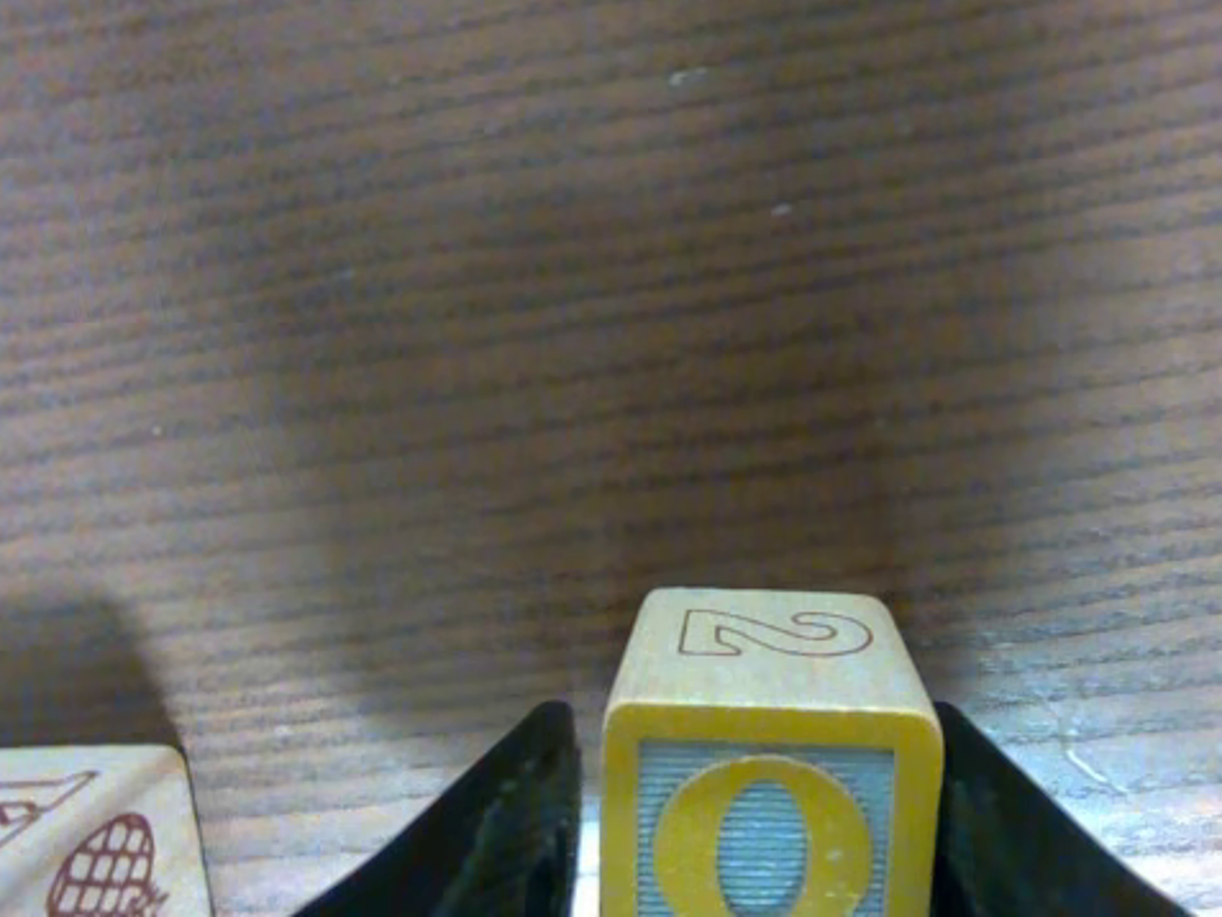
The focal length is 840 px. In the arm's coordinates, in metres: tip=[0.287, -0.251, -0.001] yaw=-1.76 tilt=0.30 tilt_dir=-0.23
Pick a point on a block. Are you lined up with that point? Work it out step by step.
Block: pixel (772, 726)
Spot straight below the gripper: (726, 751)
Offset right in the picture ≈ 0.003 m
Offset up in the picture ≈ 0.014 m
Picture right, in the arm's axes = (cos(yaw), sin(yaw)) = (cos(-1.76), sin(-1.76)) = (-0.188, -0.982)
Picture up, in the arm's axes = (-sin(yaw), cos(yaw)) = (0.982, -0.188)
Move = offset right · picture right + offset up · picture up = 0.003 · (-0.188, -0.982) + 0.014 · (0.982, -0.188) = (0.013, -0.006) m
Goal = tip + move = (0.287, -0.251) + (0.013, -0.006) = (0.300, -0.257) m
Length of the move = √(0.013² + (-0.006)²) = 0.014 m
Lined up (within 0.02 m)? 0.014 < 0.02, so yes
